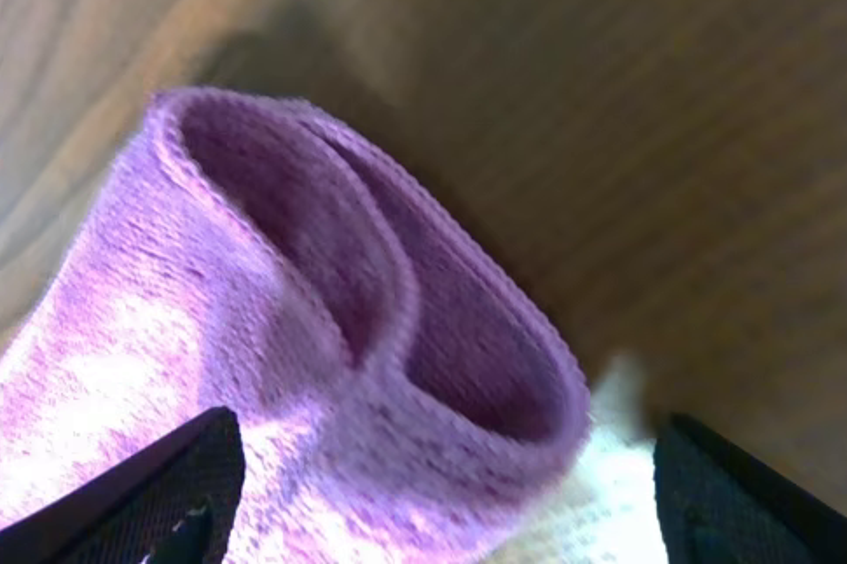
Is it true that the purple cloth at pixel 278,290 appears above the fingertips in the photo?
Yes
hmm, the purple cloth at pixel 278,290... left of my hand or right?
Left
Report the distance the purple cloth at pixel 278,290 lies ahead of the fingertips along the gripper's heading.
0.022 meters
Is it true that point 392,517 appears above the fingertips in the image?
No
